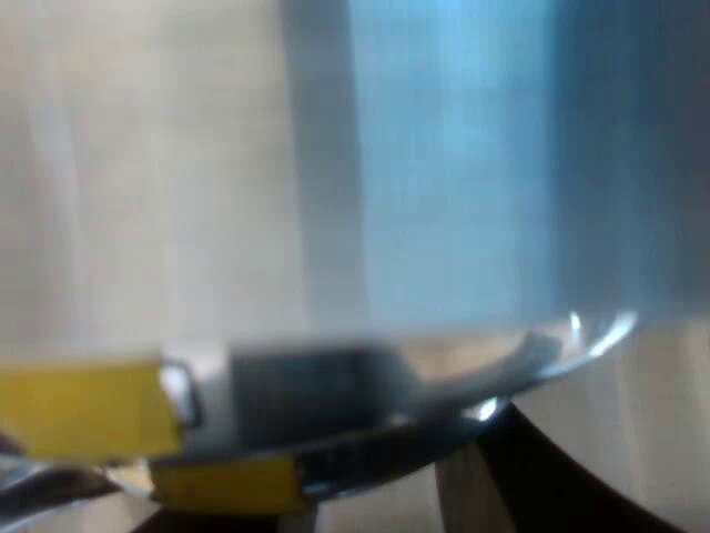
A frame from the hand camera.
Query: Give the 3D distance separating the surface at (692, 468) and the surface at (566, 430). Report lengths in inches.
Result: 3
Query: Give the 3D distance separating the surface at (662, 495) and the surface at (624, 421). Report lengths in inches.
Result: 2
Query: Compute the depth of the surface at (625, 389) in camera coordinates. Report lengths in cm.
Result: 42
